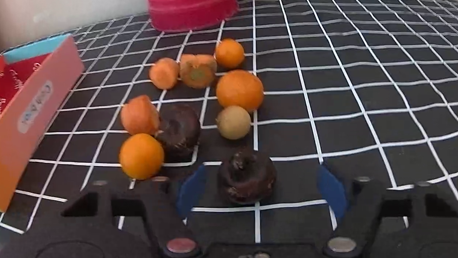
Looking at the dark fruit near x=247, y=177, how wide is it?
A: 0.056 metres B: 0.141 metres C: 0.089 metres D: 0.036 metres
D: 0.036 metres
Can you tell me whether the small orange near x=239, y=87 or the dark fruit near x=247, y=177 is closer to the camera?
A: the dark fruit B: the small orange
A: the dark fruit
